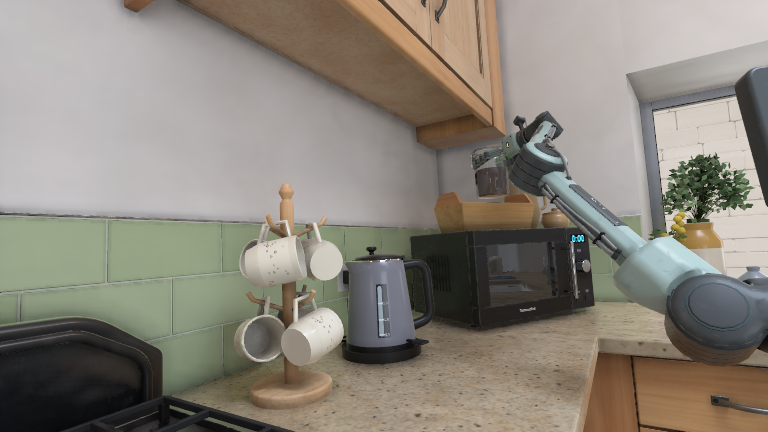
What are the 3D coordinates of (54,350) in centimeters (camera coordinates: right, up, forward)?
(-43.4, -17.7, 50.3)

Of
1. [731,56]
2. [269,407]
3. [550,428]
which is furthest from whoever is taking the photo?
[731,56]

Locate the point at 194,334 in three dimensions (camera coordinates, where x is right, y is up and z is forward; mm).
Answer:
(-353, -221, 712)

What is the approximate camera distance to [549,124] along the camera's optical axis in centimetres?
93.3

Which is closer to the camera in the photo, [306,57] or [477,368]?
[477,368]

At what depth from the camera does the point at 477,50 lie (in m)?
1.376

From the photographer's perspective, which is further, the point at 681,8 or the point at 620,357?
the point at 681,8

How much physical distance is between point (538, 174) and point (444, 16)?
0.672m

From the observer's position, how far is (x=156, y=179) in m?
0.686

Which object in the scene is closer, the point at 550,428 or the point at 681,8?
the point at 550,428

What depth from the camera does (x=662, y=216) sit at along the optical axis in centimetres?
166.6

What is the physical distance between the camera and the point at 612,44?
1.429m

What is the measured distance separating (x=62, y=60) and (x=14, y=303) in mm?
361

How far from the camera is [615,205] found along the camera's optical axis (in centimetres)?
140.1

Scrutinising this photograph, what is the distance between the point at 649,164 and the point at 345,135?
4.587 feet

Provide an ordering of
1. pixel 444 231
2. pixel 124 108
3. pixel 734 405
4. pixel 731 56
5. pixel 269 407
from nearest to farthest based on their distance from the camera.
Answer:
pixel 269 407
pixel 124 108
pixel 734 405
pixel 444 231
pixel 731 56

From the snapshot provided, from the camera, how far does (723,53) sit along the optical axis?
1280 millimetres

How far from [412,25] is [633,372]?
979mm

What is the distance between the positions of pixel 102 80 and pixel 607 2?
164.8cm

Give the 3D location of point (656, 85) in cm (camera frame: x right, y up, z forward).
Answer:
(108.8, 52.1, 152.5)

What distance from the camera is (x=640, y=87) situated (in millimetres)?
1537

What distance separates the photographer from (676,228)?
1365 mm

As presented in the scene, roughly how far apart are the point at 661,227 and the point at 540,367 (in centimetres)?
134.2
